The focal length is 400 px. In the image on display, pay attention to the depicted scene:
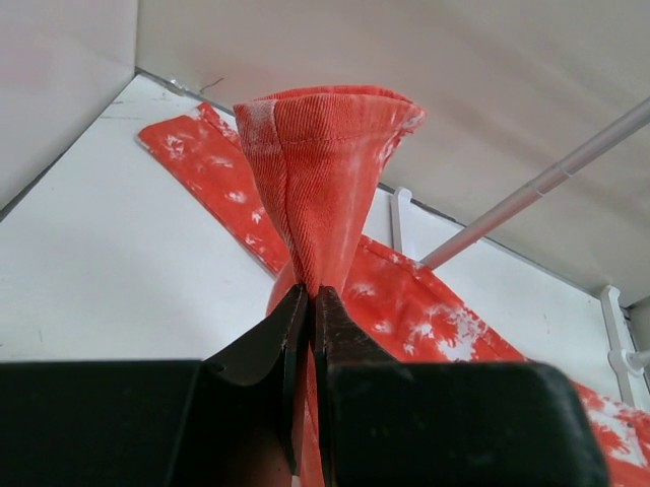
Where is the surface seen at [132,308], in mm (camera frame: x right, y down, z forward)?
(-217, 66, 439)

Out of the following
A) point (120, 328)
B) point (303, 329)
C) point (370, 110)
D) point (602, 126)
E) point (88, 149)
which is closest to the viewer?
point (303, 329)

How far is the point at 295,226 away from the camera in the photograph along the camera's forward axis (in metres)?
0.136

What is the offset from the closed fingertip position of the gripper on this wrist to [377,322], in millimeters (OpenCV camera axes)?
(75, 85, 405)

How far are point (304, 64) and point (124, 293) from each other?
1.338 ft

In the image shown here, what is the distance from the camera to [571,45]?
53.0 cm

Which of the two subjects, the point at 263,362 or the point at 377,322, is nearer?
the point at 263,362

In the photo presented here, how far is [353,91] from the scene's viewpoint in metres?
0.138

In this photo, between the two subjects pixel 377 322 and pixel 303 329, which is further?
pixel 377 322

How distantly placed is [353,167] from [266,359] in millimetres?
82

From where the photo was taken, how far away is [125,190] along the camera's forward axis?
0.510 m

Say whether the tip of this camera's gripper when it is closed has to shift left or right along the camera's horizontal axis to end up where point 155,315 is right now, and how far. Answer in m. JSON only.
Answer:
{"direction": "left", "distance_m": 0.188}

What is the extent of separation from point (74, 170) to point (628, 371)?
98.2 centimetres

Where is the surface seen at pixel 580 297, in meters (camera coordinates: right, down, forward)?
(0.543, 0.104, 0.845)

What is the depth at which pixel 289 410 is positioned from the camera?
8.5 centimetres

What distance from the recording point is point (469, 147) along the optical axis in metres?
0.672

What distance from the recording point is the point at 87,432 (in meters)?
0.030

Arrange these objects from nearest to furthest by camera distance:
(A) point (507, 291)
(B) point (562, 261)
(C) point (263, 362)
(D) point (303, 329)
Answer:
(C) point (263, 362) → (D) point (303, 329) → (A) point (507, 291) → (B) point (562, 261)

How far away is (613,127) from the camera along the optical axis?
384 mm

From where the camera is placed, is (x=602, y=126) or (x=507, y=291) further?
(x=507, y=291)

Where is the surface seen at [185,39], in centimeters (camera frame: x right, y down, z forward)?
(-21.1, -31.2, 58.3)

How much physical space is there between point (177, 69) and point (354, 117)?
0.596 meters

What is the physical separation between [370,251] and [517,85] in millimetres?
327

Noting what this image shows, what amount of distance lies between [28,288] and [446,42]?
0.592 metres

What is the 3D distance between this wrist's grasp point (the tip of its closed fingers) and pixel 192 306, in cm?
36.0

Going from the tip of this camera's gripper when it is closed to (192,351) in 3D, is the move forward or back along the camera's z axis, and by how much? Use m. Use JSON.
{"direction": "forward", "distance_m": 0.295}

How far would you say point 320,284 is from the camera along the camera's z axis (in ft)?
0.472
